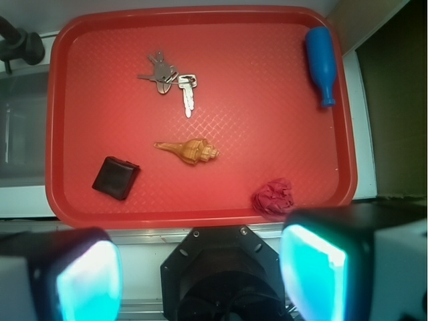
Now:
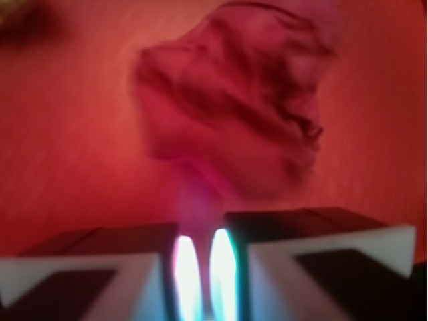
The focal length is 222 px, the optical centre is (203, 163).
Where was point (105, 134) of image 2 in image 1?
[238, 191]
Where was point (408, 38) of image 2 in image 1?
[327, 149]
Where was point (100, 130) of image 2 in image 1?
[237, 190]
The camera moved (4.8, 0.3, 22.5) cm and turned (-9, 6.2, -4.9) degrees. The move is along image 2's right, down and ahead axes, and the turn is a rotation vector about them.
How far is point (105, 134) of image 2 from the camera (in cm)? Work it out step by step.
In image 1: (238, 191)
Lens distortion: small
Corrected for the turn = (238, 191) rotated by (9, -6.2, 4.9) degrees = (213, 158)
Disparity in x = 213 - 105 = 108 px
Pixels from centre = 213 - 203 = 10 px
Depth = (focal length * move right - pixels from centre * move ahead) / disparity = (222 * 4.8 - 10 * 22.5) / 108 = (1065.6 - 225) / 108 = 840.6 / 108 = 7.8 cm
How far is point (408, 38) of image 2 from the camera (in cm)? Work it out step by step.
In image 1: (327, 149)
Lens distortion: too large to triangulate
Depth by eye ~ 8.7 cm
